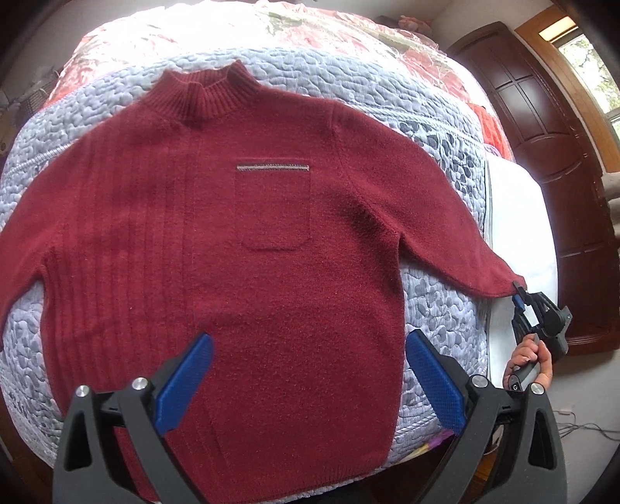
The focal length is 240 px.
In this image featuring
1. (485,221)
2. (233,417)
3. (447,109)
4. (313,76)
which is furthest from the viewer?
(485,221)

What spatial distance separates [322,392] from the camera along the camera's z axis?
0.239m

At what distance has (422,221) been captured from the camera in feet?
0.953

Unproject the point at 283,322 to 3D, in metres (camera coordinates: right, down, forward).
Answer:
(-0.027, 0.060, 0.237)

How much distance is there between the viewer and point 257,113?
0.243 meters

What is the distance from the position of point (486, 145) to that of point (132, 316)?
3.157ft

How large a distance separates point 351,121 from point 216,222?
0.686ft

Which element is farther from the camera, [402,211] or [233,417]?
[402,211]

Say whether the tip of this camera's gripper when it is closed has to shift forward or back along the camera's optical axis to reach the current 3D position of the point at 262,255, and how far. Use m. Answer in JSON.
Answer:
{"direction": "forward", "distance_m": 0.112}

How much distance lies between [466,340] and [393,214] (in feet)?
0.823

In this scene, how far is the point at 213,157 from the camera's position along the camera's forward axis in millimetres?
238

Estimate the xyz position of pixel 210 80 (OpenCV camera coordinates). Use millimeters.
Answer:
(-129, -240, 222)

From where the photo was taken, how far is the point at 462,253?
12.72 inches

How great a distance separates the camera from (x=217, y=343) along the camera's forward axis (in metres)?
0.219

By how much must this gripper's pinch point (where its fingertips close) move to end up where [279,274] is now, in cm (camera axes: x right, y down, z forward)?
(-3.1, -2.3, 11.3)

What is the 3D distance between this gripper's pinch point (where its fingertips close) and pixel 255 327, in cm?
11.7

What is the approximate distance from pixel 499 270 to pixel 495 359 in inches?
7.82

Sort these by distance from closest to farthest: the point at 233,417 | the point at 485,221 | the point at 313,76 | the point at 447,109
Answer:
the point at 233,417
the point at 313,76
the point at 447,109
the point at 485,221

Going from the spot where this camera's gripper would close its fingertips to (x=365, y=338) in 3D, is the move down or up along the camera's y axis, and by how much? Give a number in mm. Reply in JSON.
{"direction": "down", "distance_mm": 51}

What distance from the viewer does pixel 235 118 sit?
0.240 meters

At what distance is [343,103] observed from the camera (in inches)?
10.19

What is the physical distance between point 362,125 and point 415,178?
0.334 ft

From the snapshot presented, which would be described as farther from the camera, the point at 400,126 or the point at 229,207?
the point at 400,126

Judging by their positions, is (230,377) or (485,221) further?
(485,221)

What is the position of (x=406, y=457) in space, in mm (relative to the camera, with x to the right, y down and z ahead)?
(170, 340, 286)

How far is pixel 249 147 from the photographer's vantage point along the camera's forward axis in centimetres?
24.7

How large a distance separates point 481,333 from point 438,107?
1.460 ft
